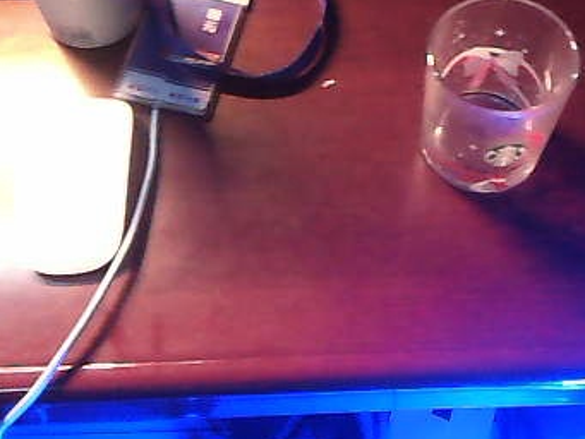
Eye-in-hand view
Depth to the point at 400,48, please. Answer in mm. 501 millimetres
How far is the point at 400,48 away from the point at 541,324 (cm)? 20.0 centimetres
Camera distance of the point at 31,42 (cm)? 52.4 centimetres
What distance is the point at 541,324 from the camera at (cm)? 42.1 centimetres
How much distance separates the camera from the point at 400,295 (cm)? 43.3 centimetres
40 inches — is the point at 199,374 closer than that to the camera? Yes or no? Yes
